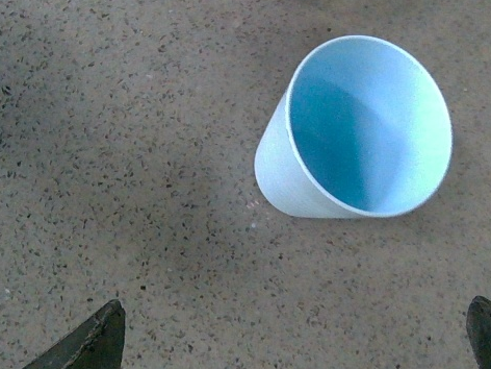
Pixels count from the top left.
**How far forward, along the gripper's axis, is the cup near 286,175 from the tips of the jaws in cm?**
Around 8.7cm

